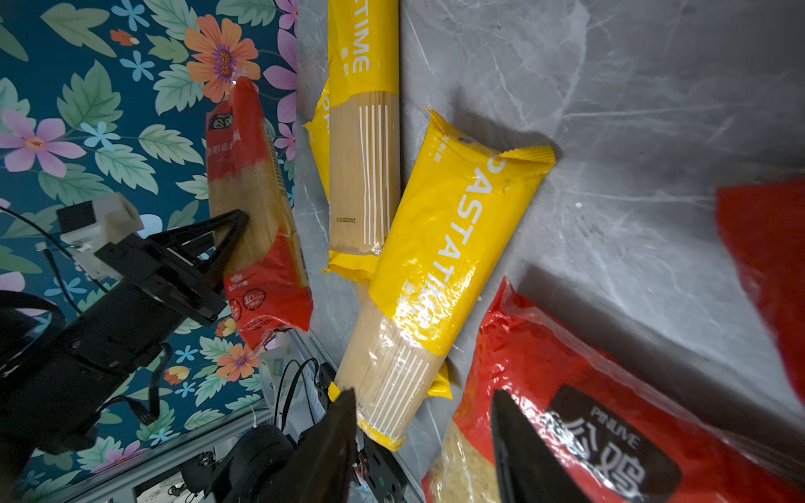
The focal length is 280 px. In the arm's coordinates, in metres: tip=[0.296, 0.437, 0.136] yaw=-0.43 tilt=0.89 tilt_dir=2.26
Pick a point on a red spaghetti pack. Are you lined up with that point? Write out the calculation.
Red spaghetti pack: at (266, 285)
Where the gripper would land if lowered vertically: (538, 327)
Gap right in the image ≈ -0.228 m
Gap up in the image ≈ -0.008 m, ignoring height (the point only appears above the landing spot because of the viewpoint)
Image right, in the arm's axes = (cos(yaw), sin(yaw)) = (cos(-0.43), sin(-0.43)) = (0.909, -0.417)
Image up, in the arm's axes = (-sin(yaw), cos(yaw)) = (0.417, 0.909)
Move = gap right * image right + gap up * image up = -0.228 * (0.909, -0.417) + (-0.008) * (0.417, 0.909) = (-0.211, 0.088) m
Goal = tip + move = (0.296, 0.437) + (-0.211, 0.088) = (0.085, 0.525) m
Distance to move = sqrt((-0.211)^2 + 0.088^2) = 0.229 m
Lined up (within 0.02 m)? 0.229 >= 0.02, so no
